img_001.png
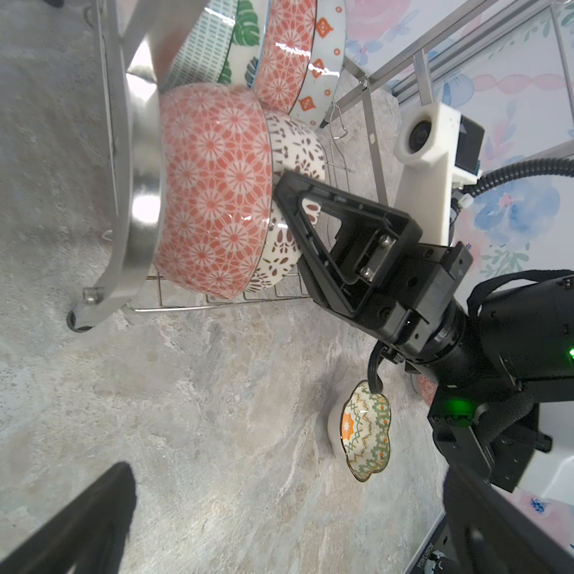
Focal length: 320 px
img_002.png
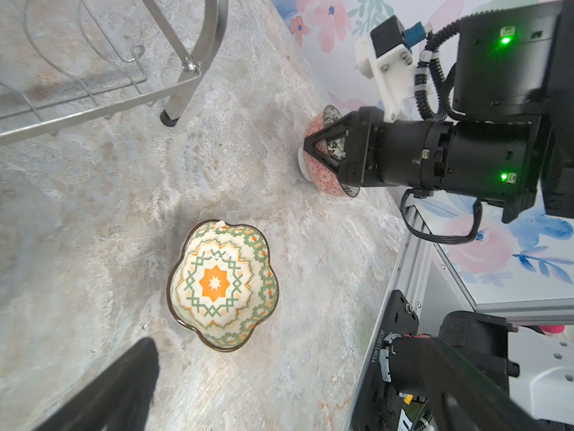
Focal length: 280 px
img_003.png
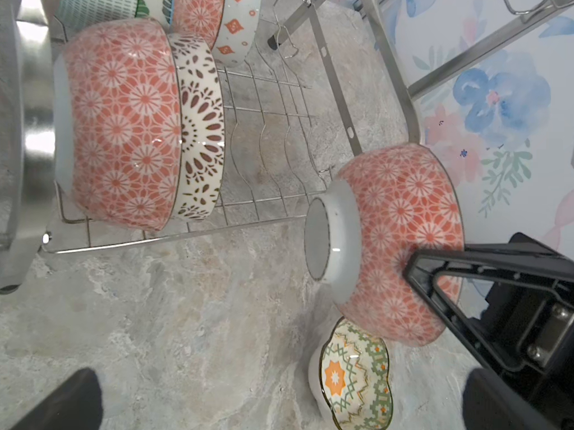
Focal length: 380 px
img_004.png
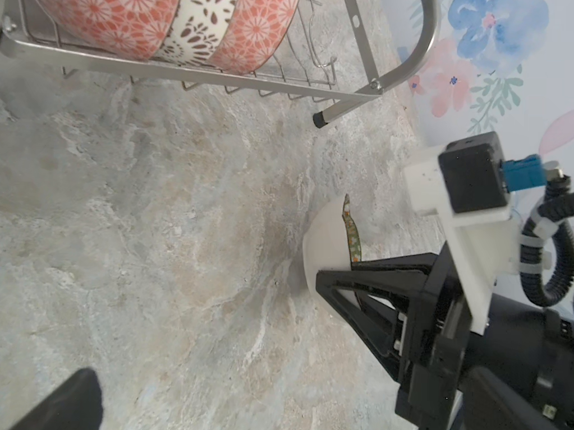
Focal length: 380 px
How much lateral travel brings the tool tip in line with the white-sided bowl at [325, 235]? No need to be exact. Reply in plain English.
To line the gripper up with the white-sided bowl at [325, 235], it needs to move 32mm right.

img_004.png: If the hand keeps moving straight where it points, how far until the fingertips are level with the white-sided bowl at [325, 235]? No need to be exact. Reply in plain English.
Along the tool axis, the white-sided bowl at [325, 235] sits beyond the tool tip by 178mm.

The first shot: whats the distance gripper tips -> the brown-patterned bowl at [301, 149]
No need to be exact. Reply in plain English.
Measured at the fingertips, my distance to the brown-patterned bowl at [301, 149] is 154mm.

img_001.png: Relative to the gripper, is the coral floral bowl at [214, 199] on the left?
Yep

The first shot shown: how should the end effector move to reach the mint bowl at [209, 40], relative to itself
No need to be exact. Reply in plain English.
The three-part move needed to put the fingertips on the mint bowl at [209, 40] is 44mm left, 126mm up and 160mm forward.

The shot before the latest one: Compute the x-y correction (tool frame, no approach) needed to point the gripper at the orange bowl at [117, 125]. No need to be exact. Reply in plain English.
To face the orange bowl at [117, 125] head-on, the hand should translate 75mm left and 29mm up.

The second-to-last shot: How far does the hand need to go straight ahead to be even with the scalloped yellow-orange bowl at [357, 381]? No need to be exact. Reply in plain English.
The axial distance from the jaws to the scalloped yellow-orange bowl at [357, 381] is 189mm.

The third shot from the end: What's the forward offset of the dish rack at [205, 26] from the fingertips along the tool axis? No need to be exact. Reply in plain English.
The forward distance from the fingertips along the gripper's axis to the dish rack at [205, 26] is 166mm.

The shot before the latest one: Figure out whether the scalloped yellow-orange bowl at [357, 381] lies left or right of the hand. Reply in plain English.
With respect to the fingers, the scalloped yellow-orange bowl at [357, 381] is located on the right.

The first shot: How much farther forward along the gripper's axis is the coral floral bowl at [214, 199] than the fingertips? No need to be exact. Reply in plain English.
Depth-wise, along the approach, the coral floral bowl at [214, 199] lies in front of the fingers by 88mm.

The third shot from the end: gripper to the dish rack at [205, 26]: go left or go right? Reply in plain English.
Measured against the claw, the dish rack at [205, 26] lies left.

